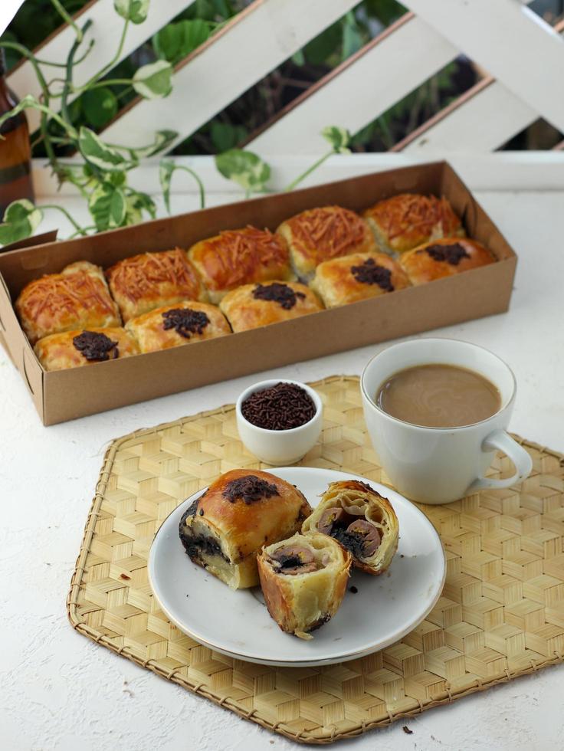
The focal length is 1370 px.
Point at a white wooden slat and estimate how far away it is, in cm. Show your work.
Pixel: (361, 87)
Endpoints: (261, 153), (439, 35)
Size in pixels = sqrt((439 - 261)^2 + (153 - 35)^2) = 214 px
Real size: about 18.2 cm
Distance = focal length * real size / size in pixels = 1370 * 18.2 / 214 = 116.5 cm
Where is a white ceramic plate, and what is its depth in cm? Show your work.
Pixel: (252, 616)
Endpoints: (160, 602), (443, 579)
Size in pixels = sqrt((443 - 160)^2 + (602 - 579)^2) = 284 px
Real size: about 15.5 cm
Distance = focal length * real size / size in pixels = 1370 * 15.5 / 284 = 74.8 cm
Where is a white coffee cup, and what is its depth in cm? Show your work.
Pixel: (441, 446)
Endpoints: (397, 345), (477, 490)
Size in pixels = sqrt((477 - 397)^2 + (490 - 345)^2) = 166 px
Real size: about 9.7 cm
Distance = focal length * real size / size in pixels = 1370 * 9.7 / 166 = 80.1 cm
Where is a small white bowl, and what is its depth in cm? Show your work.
Pixel: (280, 438)
Endpoints: (237, 424), (319, 434)
Size in pixels = sqrt((319 - 237)^2 + (434 - 424)^2) = 83 px
Real size: about 5.1 cm
Distance = focal length * real size / size in pixels = 1370 * 5.1 / 83 = 84.2 cm
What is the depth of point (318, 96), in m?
1.169
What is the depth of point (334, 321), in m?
0.951
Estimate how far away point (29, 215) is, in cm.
102.1
